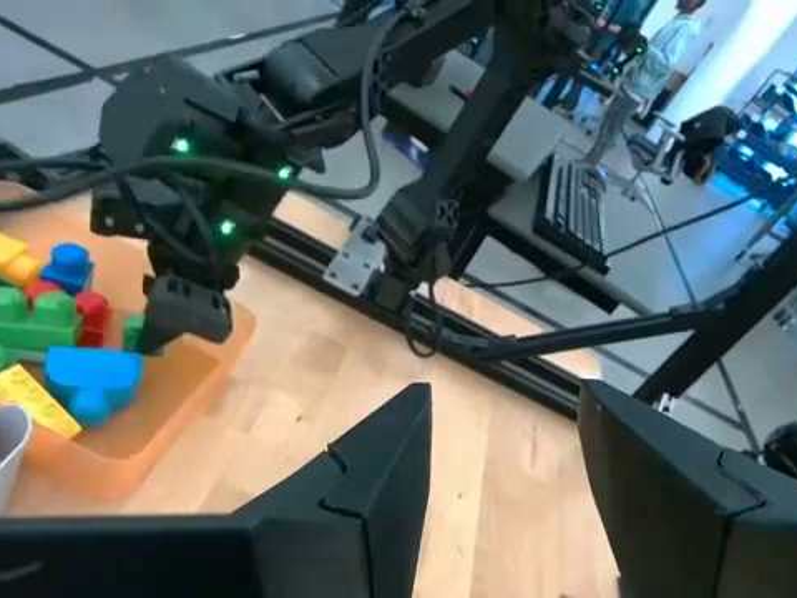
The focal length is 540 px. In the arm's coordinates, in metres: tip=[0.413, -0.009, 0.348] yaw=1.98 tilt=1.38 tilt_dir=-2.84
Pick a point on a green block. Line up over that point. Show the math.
Green block: at (40, 329)
Where the gripper would land: below the picture
Error right in the picture ≈ -0.210 m
Error up in the picture ≈ 0.246 m
Picture right, in the arm's axes = (cos(yaw), sin(yaw)) = (cos(1.98), sin(1.98)) = (-0.398, 0.917)
Picture up, in the arm's axes = (-sin(yaw), cos(yaw)) = (-0.917, -0.398)
Move = error right × picture right + error up × picture up = -0.210 × (-0.398, 0.917) + 0.246 × (-0.917, -0.398) = (-0.142, -0.290) m
New position = tip + move = (0.413, -0.009) + (-0.142, -0.290) = (0.271, -0.299) m
Length of the move = √((-0.142)² + (-0.290)²) = 0.323 m
Lined up before moving (within 0.02 m)? 0.323 ≥ 0.02, so no
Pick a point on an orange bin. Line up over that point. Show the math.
Orange bin: at (100, 464)
Where the gripper would land: below the picture
Error right in the picture ≈ -0.115 m
Error up in the picture ≈ 0.147 m
Picture right, in the arm's axes = (cos(yaw), sin(yaw)) = (cos(1.98), sin(1.98)) = (-0.398, 0.917)
Picture up, in the arm's axes = (-sin(yaw), cos(yaw)) = (-0.917, -0.398)
Move = error right × picture right + error up × picture up = -0.115 × (-0.398, 0.917) + 0.147 × (-0.917, -0.398) = (-0.089, -0.164) m
New position = tip + move = (0.413, -0.009) + (-0.089, -0.164) = (0.324, -0.173) m
Length of the move = √((-0.089)² + (-0.164)²) = 0.187 m
Lined up before moving (within 0.02 m)? 0.187 ≥ 0.02, so no
